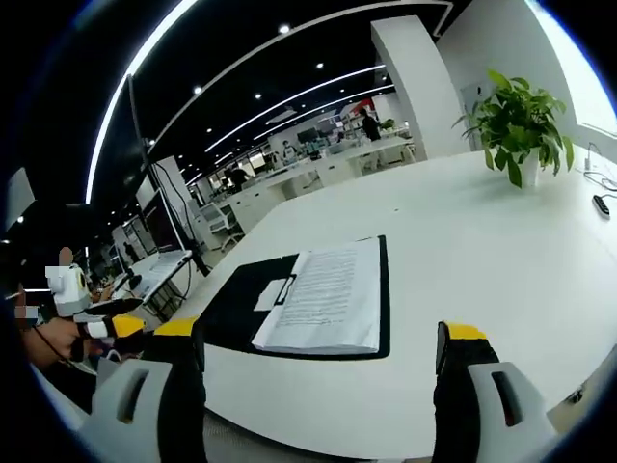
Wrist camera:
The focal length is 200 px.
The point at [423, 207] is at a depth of 53 cm.
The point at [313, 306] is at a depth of 35 cm.
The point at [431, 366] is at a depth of 18 cm.
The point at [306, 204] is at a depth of 103 cm.
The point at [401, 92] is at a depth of 215 cm.
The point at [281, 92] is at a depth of 404 cm.
